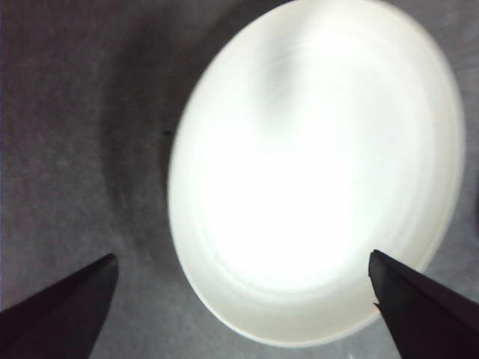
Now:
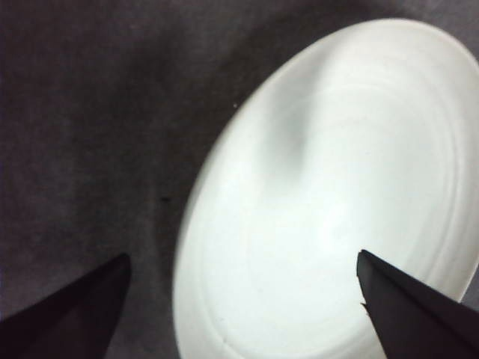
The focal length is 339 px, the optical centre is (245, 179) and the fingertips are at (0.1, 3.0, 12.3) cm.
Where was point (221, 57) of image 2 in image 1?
[210, 24]
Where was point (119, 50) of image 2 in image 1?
[133, 16]
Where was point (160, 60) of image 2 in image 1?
[163, 24]
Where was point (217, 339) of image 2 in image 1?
[209, 252]
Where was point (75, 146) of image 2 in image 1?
[102, 83]
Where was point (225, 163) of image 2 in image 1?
[211, 100]
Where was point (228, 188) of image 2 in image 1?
[216, 125]
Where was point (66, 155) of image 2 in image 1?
[94, 90]
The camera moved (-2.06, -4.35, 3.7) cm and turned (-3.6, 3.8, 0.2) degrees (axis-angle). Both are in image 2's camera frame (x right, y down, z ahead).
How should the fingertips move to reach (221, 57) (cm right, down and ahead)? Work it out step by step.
Match in image 1: (210, 24)
Lens distortion: small
With the camera's turn undone = (210, 24) rotated by (3.6, -3.8, -0.2) degrees = (185, -4)
Disparity in y = -4 - 57 = -61 px
Pixels from centre = -4 - 179 = -183 px
Depth = (focal length * move down - pixels from centre * move ahead) / disparity = (339 * (-4.35) - (-183) * 3.7) / (-61) = (-1474.65 - (-677.1)) / (-61) = -797.55 / (-61) = 13.1 cm
Right of the camera = (x - centre x) * depth / focal length = (221 - 245) * 13.1 / 339 = -0.9 cm
Down from the camera = (y - centre y) * depth / focal length = (57 - 179) * 13.1 / 339 = -4.7 cm
From the fingertips = (right, down, depth) - fingertips = (-0.9, -4.7, 13.1) - (0.1, 3.0, 12.3) = (-1.0, -7.7, 0.8) cm
Between the fingers? no
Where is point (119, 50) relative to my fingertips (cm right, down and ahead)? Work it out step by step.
Match in image 1: (133, 16)
Lens distortion: small
With the camera's turn undone = (133, 16) rotated by (3.6, -3.8, -0.2) degrees = (103, -15)
Disparity in y = -15 - 50 = -65 px
Pixels from centre = -15 - 179 = -194 px
Depth = (focal length * move down - pixels from centre * move ahead) / disparity = (339 * (-4.35) - (-194) * 3.7) / (-65) = (-1474.65 - (-717.8)) / (-65) = -756.85 / (-65) = 11.6 cm
Right of the camera = (x - centre x) * depth / focal length = (119 - 245) * 11.6 / 339 = -4.3 cm
Down from the camera = (y - centre y) * depth / focal length = (50 - 179) * 11.6 / 339 = -4.4 cm
From the fingertips = (right, down, depth) - fingertips = (-4.3, -4.4, 11.6) - (0.1, 3.0, 12.3) = (-4.4, -7.4, -0.7) cm
Between the fingers? no
